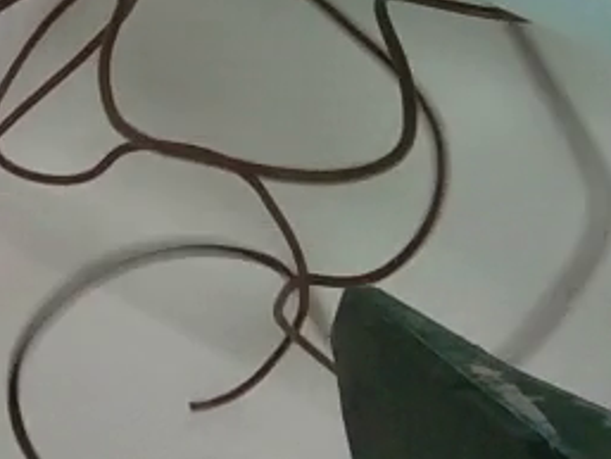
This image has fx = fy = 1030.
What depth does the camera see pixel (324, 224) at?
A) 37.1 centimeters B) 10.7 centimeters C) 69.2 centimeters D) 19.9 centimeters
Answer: D
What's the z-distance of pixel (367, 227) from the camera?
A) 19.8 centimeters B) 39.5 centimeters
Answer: A
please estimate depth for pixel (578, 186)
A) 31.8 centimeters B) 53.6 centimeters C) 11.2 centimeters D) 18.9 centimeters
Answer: D
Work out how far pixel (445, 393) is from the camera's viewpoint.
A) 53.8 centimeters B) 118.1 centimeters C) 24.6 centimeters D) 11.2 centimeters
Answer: D
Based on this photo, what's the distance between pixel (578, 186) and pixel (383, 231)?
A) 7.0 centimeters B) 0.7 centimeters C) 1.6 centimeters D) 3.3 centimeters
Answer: D
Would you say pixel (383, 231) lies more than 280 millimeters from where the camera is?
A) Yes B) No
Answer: B
